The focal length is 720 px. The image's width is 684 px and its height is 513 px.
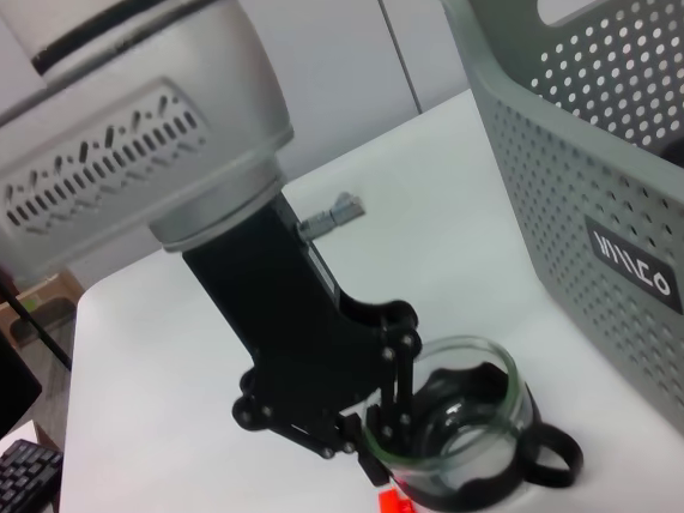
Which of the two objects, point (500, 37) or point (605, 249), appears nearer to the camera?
point (605, 249)

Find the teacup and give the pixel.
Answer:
[466, 429]

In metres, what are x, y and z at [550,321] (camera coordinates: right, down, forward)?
(0.118, 0.037, 0.408)

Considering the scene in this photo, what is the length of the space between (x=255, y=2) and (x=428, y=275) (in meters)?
0.324

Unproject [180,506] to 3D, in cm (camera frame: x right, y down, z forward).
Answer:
(-9.1, 14.2, 41.5)

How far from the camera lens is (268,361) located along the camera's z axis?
0.284 m

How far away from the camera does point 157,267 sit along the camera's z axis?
26.66 inches

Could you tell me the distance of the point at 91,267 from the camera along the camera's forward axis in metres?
0.764

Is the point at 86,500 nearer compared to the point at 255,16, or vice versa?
the point at 86,500

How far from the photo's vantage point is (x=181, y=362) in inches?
21.02

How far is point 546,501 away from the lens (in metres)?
0.320

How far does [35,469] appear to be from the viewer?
81.1cm

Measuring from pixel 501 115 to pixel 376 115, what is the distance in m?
0.405

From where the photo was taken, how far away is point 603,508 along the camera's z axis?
0.307m

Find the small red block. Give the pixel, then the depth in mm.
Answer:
[395,512], 331 mm

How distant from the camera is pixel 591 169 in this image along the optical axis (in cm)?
26.8

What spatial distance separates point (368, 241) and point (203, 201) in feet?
1.093

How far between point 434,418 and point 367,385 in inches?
2.82

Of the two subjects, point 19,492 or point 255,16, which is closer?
point 255,16
